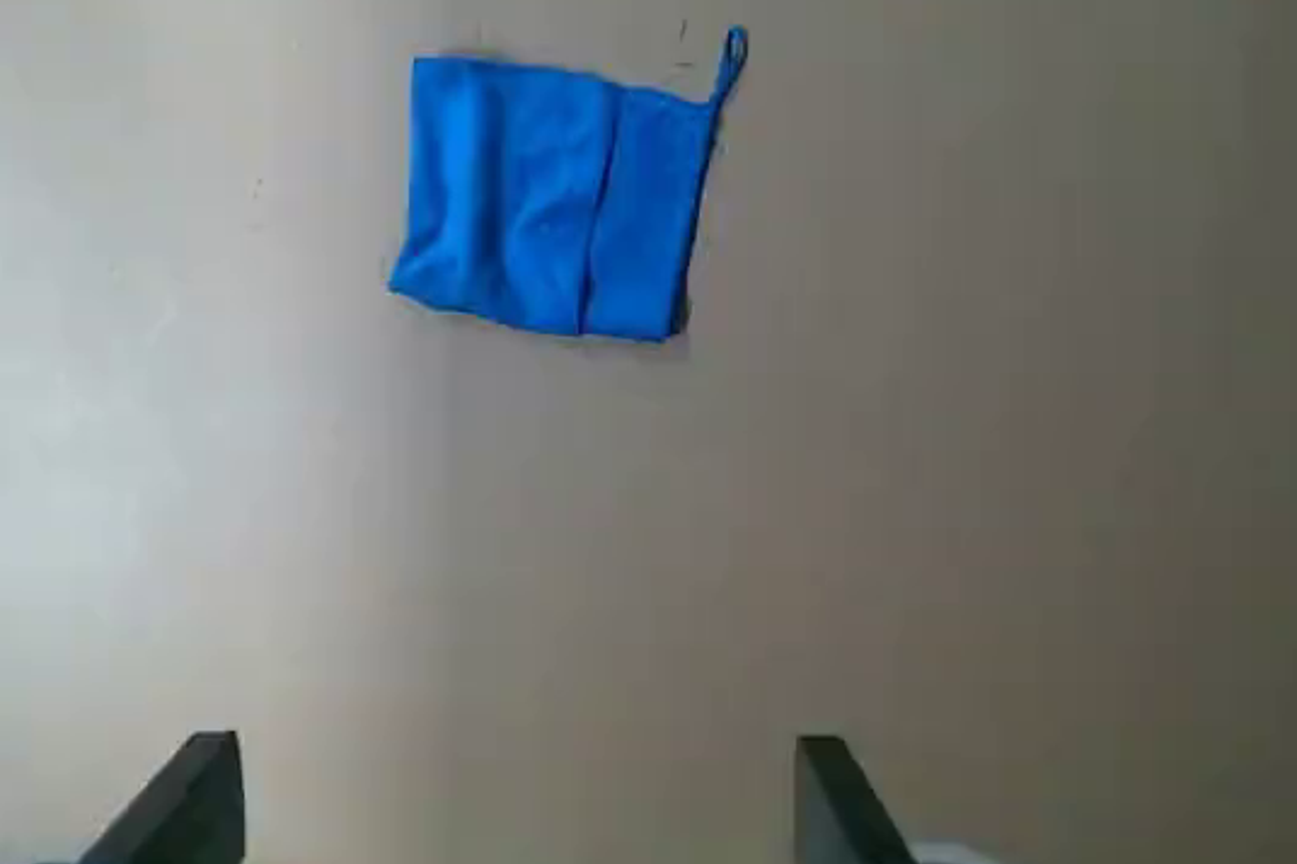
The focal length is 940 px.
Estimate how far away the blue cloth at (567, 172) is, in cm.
54.9
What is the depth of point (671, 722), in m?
0.615
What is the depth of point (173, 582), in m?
0.607
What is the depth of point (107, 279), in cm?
57.4
